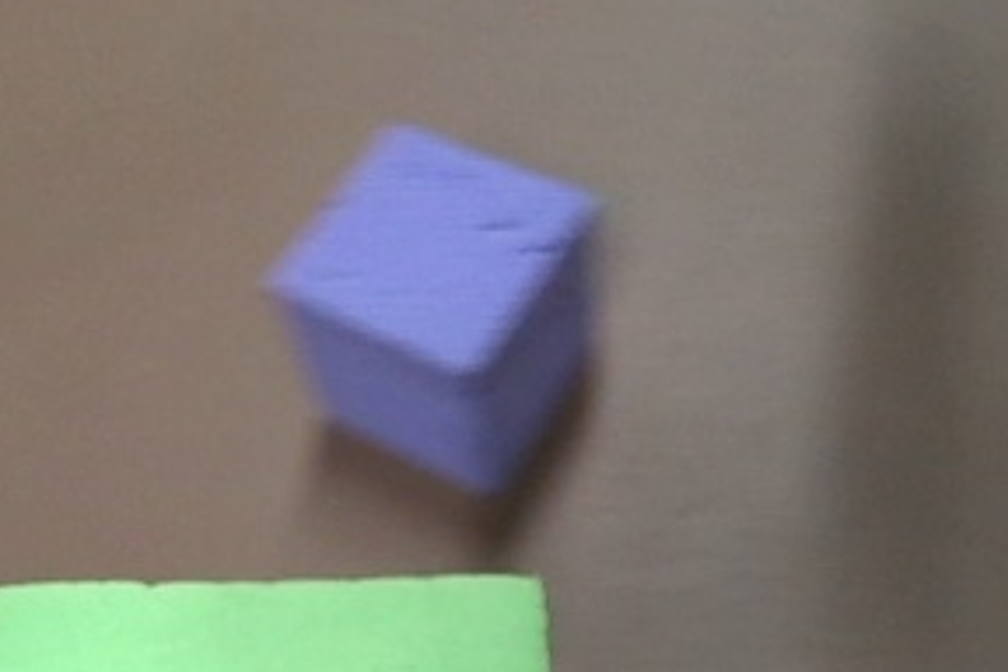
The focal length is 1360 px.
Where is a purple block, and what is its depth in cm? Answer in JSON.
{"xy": [435, 281], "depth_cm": 33.3}
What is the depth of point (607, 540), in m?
0.357
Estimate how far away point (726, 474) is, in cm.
36.0
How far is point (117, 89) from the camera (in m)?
0.478
